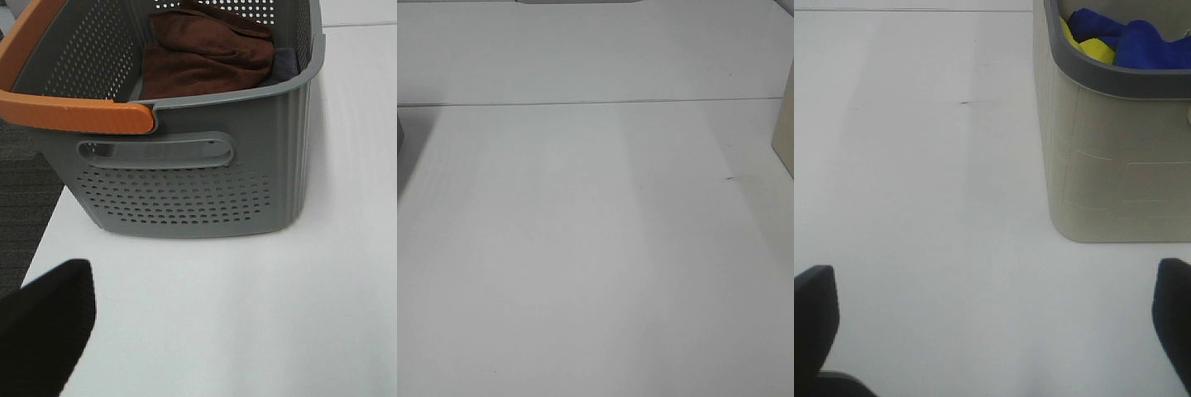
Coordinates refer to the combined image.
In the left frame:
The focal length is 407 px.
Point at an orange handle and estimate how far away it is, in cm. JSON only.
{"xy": [44, 99], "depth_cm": 28.0}
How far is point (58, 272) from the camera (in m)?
0.105
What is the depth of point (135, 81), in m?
0.581
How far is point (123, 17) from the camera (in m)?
0.544
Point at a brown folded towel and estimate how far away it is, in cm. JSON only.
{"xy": [208, 51], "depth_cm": 53.3}
